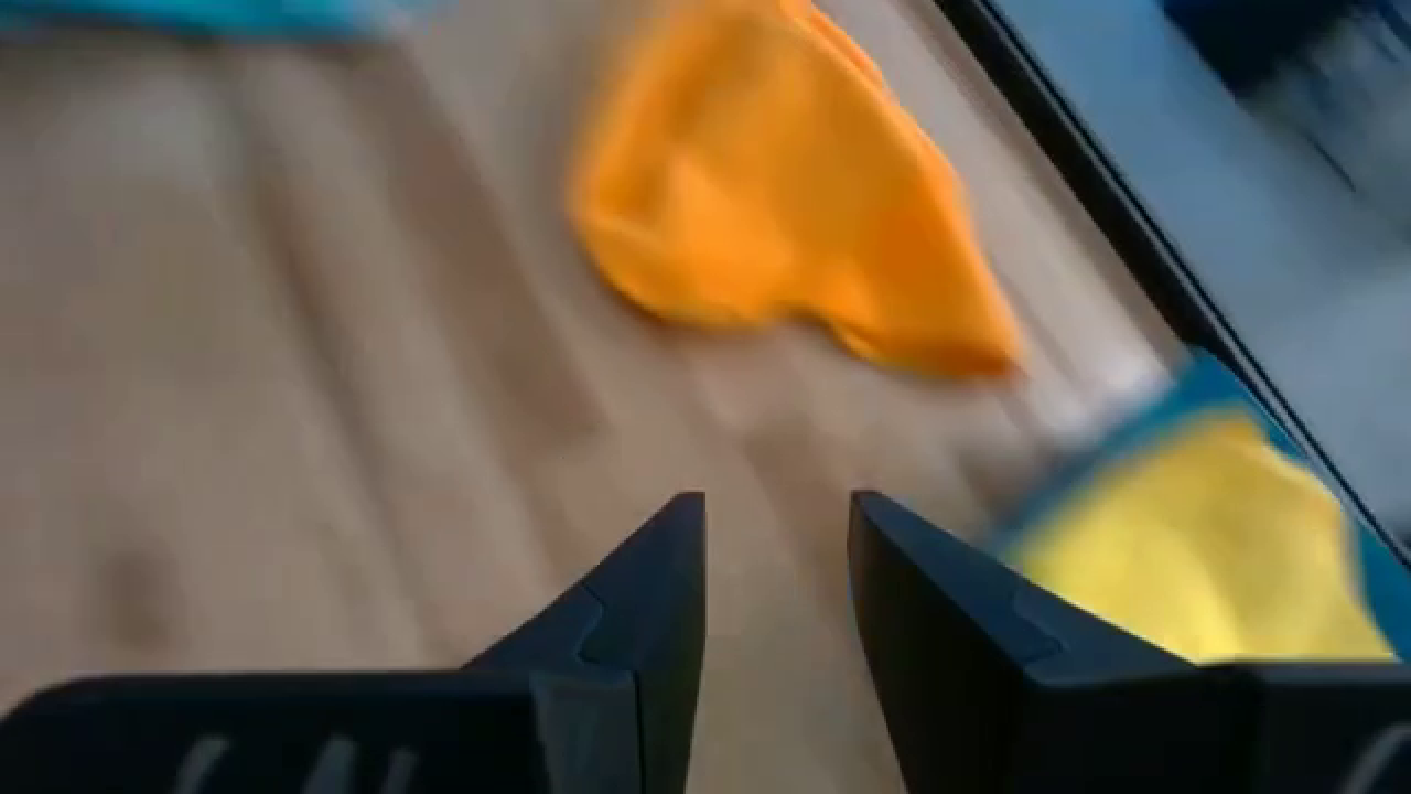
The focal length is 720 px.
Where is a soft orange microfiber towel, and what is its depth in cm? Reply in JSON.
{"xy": [766, 206], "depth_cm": 32.1}
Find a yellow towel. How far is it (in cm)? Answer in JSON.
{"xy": [1198, 550], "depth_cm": 28.8}
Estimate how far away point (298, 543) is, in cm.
22.8
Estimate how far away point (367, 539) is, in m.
0.235
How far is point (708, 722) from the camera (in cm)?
24.7
